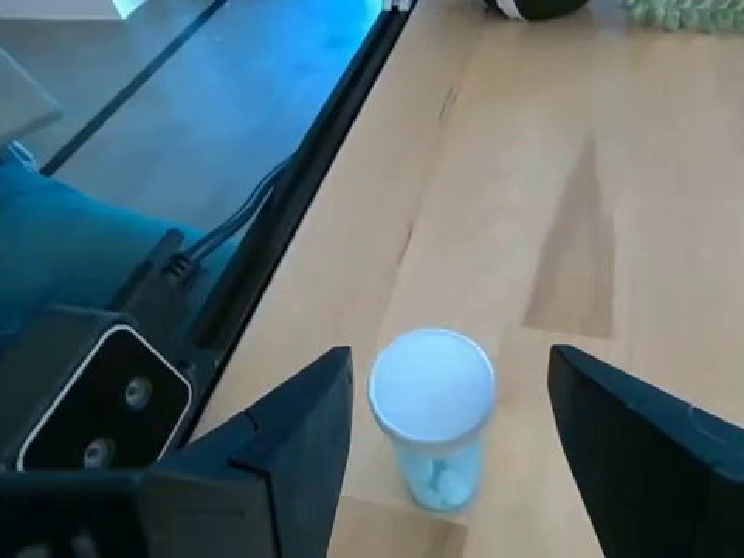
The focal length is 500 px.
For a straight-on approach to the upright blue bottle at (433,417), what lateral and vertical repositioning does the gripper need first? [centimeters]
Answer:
left by 0.6, down by 0.3
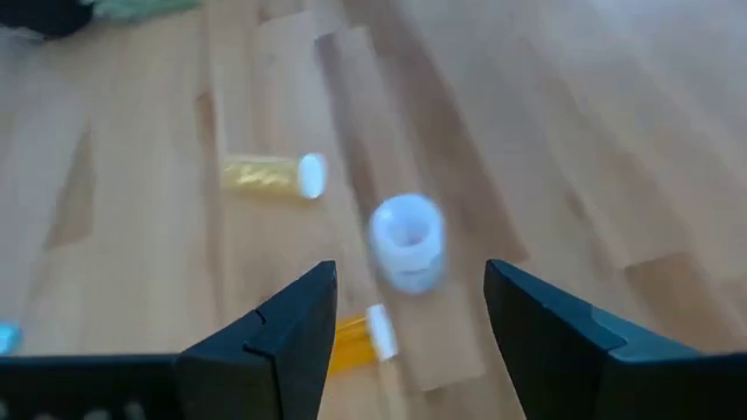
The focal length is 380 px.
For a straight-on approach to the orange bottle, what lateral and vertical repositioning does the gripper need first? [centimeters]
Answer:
left by 2.3, down by 8.0
